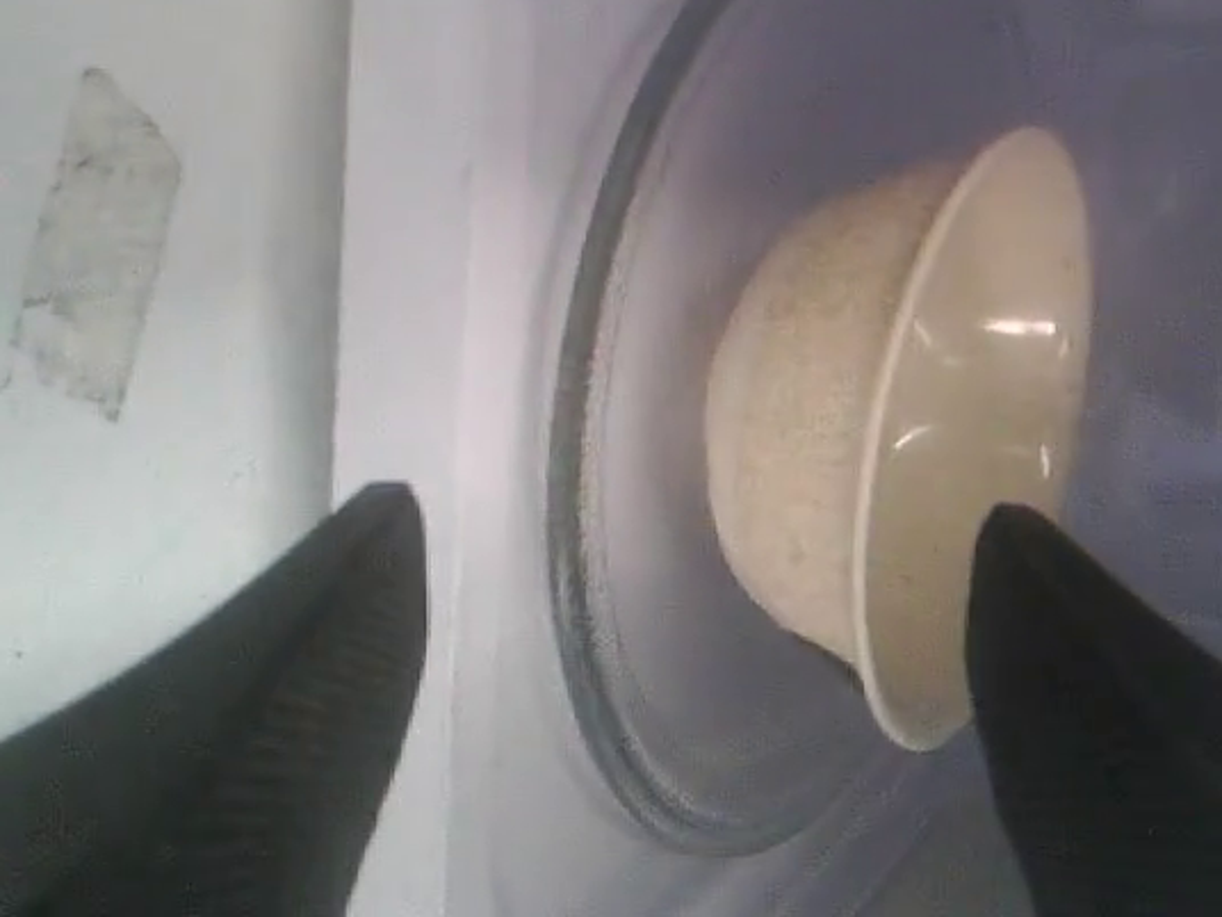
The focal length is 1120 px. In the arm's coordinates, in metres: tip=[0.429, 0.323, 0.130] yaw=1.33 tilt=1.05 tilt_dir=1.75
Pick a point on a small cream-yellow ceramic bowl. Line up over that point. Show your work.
Small cream-yellow ceramic bowl: pixel (913, 441)
Where the gripper would land: (39, 507)
Offset right in the image ≈ 0.141 m
Offset up in the image ≈ 0.007 m
Image right, in the arm's axes = (cos(yaw), sin(yaw)) = (cos(1.33), sin(1.33)) = (0.238, 0.971)
Image up, in the arm's axes = (-sin(yaw), cos(yaw)) = (-0.971, 0.238)
Move = offset right × image right + offset up × image up = 0.141 × (0.238, 0.971) + 0.007 × (-0.971, 0.238) = (0.027, 0.139) m
Goal = tip + move = (0.429, 0.323) + (0.027, 0.139) = (0.456, 0.462) m
Distance to move = √(0.027² + 0.139²) = 0.142 m
Already lined up (within 0.02 m)? 0.142 ≥ 0.02, so no
